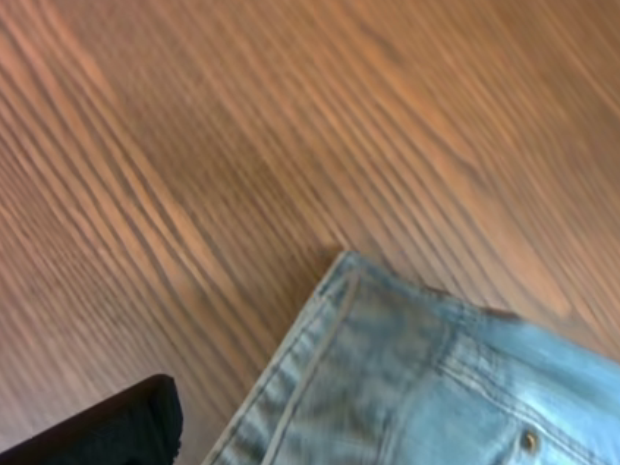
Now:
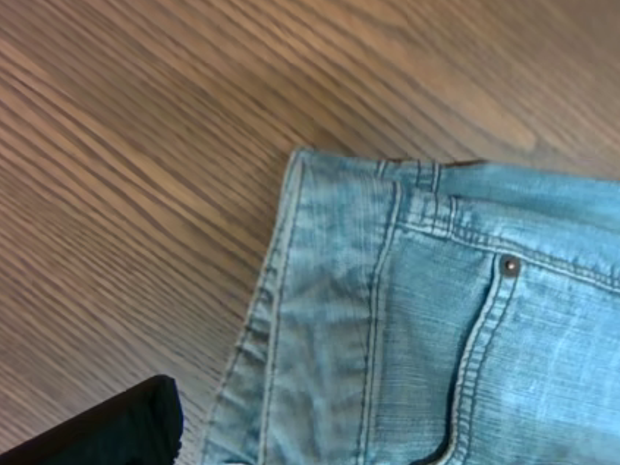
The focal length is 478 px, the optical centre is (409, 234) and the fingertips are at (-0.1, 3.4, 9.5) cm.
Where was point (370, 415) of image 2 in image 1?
out of view
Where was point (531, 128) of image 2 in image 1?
[568, 297]
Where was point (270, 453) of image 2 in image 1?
out of view
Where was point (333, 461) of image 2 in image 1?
out of view
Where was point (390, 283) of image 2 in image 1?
[405, 425]
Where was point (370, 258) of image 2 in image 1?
[396, 394]
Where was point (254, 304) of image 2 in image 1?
[248, 405]
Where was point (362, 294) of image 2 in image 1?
[376, 430]
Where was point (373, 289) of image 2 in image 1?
[387, 428]
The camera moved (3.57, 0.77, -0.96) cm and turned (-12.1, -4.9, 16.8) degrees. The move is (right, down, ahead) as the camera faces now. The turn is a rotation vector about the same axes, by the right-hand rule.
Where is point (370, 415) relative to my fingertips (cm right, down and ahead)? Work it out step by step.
Match in image 1: out of view, so can't triangulate
Estimated depth: about 22.1 cm
Right of the camera = (x - centre x) * depth / focal length = (370 - 409) * 22.1 / 478 = -1.8 cm
Down from the camera = (y - centre y) * depth / focal length = (415 - 234) * 22.1 / 478 = 8.4 cm
Offset = (right, down, depth) - fingertips = (-1.8, 8.4, 22.1) - (-0.1, 3.4, 9.5) = (-1.7, 5.0, 12.6) cm
Between the fingers? no
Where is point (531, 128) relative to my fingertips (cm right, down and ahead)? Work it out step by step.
Match in image 1: (568, 297)
Lens distortion: small
With the camera's turn undone = (568, 297) rotated by (12.1, 4.9, -16.8) degrees = (612, 141)
Disparity in x = 612 - 531 = 81 px
Pixels from centre = 612 - 409 = 203 px
Depth = (focal length * move right - pixels from centre * move ahead) / disparity = (478 * 3.57 - 203 * (-0.96)) / 81 = (1706.46 - (-194.88)) / 81 = 1901.34 / 81 = 23.5 cm
Right of the camera = (x - centre x) * depth / focal length = (531 - 409) * 23.5 / 478 = 6.0 cm
Down from the camera = (y - centre y) * depth / focal length = (128 - 234) * 23.5 / 478 = -5.2 cm
Offset = (right, down, depth) - fingertips = (6.0, -5.2, 23.5) - (-0.1, 3.4, 9.5) = (6.1, -8.6, 14.0) cm
Between the fingers? no
